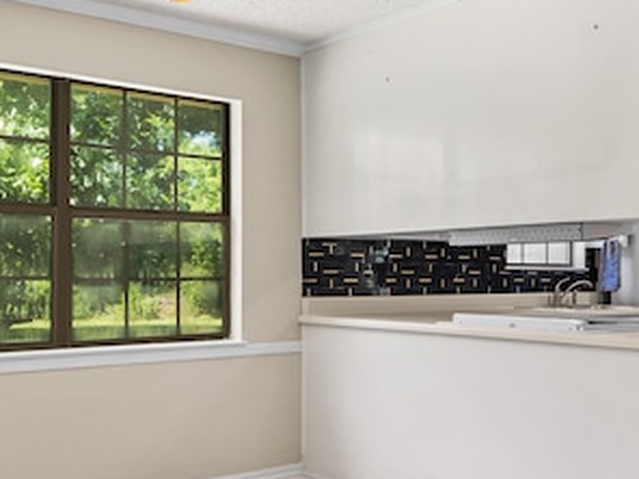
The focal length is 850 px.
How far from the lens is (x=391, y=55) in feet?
15.6

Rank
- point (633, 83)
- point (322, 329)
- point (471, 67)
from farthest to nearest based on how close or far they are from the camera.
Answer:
1. point (322, 329)
2. point (471, 67)
3. point (633, 83)

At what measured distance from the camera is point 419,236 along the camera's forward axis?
17.1ft

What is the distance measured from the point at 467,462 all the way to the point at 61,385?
2.11 metres

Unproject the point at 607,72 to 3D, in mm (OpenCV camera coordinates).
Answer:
(1223, -711, 3527)

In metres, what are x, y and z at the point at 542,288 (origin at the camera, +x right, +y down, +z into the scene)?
(1.65, 0.36, 6.14)

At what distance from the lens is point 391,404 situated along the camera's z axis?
461cm

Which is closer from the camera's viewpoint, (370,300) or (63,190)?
(63,190)

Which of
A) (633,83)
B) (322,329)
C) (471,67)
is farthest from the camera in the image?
(322,329)

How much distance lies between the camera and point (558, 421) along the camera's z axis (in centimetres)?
363

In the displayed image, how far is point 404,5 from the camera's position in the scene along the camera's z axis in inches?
179

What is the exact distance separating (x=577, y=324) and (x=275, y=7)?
235 cm

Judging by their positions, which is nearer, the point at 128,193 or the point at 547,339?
the point at 547,339

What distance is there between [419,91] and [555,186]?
1.11m

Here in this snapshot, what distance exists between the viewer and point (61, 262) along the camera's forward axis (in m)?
4.59

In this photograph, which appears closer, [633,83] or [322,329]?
[633,83]

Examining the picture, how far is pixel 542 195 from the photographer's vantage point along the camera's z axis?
3833 millimetres

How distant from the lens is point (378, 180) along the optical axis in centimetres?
486

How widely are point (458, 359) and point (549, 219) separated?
0.86 meters

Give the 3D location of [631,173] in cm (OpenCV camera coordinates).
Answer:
(129, -27, 342)

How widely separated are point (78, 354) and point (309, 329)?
1.39 meters

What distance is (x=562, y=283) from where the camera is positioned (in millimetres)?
6253

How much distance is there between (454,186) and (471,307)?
5.29 feet
